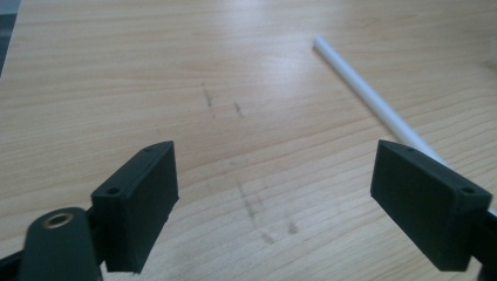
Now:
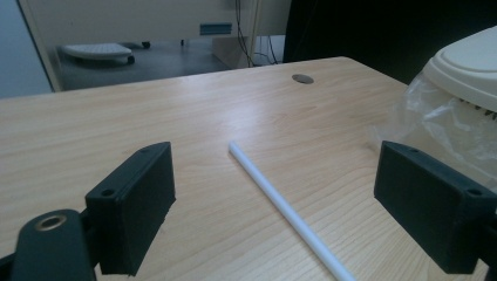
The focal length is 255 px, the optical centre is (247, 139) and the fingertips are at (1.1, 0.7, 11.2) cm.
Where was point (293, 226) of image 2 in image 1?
[395, 134]
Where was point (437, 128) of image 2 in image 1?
out of view
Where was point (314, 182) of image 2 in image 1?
[419, 93]
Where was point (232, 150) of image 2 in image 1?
[318, 46]
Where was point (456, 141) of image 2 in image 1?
out of view
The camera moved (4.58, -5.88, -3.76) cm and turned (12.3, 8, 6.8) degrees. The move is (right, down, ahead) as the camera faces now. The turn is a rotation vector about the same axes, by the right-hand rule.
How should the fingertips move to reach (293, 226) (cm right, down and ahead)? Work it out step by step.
In image 1: (395, 134)
Lens distortion: small
Corrected for the turn = (395, 134) rotated by (-12.3, -8, -6.8) degrees = (354, 173)
Parallax in x = 354 - 293 = 61 px
Pixels from centre = 354 - 247 = 107 px
Depth = (focal length * move right - pixels from centre * move ahead) / parallax = (255 * 4.58 - 107 * (-3.76)) / 61 = (1167.9 - (-402.32)) / 61 = 1570.22 / 61 = 25.7 cm
Right of the camera = (x - centre x) * depth / focal length = (293 - 247) * 25.7 / 255 = 4.6 cm
Down from the camera = (y - centre y) * depth / focal length = (226 - 139) * 25.7 / 255 = 8.8 cm
From the fingertips = (right, down, depth) - fingertips = (4.6, 8.8, 25.7) - (1.1, 0.7, 11.2) = (3.5, 8.1, 14.5) cm
Between the fingers? no
